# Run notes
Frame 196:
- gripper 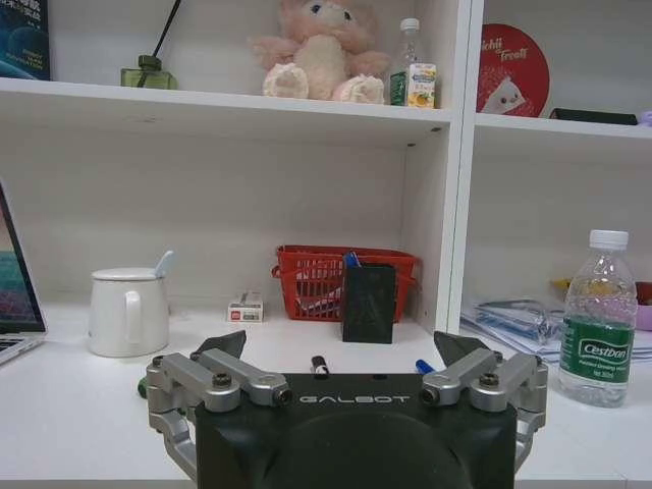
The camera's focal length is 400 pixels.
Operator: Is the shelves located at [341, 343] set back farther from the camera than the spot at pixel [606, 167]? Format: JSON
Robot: {"estimate": false}
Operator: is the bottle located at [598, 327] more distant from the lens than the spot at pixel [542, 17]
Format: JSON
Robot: {"estimate": false}
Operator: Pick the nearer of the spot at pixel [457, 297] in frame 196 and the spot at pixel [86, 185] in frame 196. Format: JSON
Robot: {"estimate": "spot at pixel [457, 297] in frame 196"}
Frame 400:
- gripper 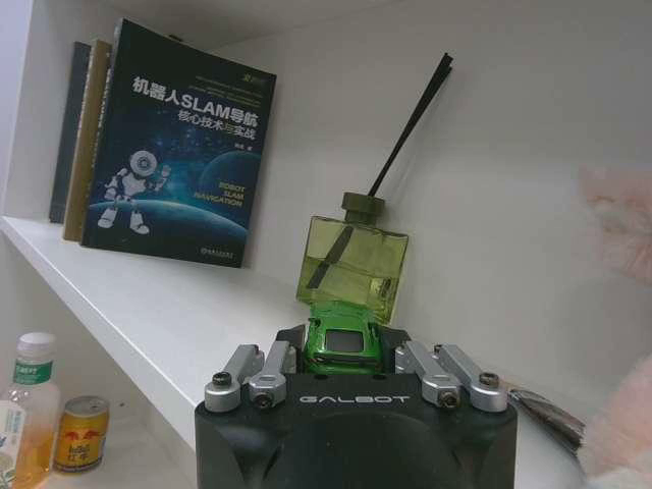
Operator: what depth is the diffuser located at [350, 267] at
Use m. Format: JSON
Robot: {"estimate_m": 0.344}
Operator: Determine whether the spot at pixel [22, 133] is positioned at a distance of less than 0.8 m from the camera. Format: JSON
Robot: {"estimate": true}
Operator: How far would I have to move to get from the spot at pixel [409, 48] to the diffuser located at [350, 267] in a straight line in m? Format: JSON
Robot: {"estimate_m": 0.212}
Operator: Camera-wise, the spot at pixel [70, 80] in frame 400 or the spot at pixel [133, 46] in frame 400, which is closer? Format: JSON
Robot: {"estimate": "spot at pixel [133, 46] in frame 400"}
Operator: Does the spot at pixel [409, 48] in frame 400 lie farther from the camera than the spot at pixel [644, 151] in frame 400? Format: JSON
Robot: {"estimate": true}
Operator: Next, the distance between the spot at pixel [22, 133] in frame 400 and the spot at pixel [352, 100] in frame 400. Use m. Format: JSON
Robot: {"estimate_m": 0.416}
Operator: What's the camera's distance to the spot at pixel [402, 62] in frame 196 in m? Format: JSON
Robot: {"estimate_m": 0.660}
